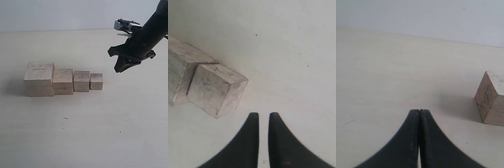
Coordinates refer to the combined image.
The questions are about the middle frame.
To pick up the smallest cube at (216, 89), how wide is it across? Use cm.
5.5
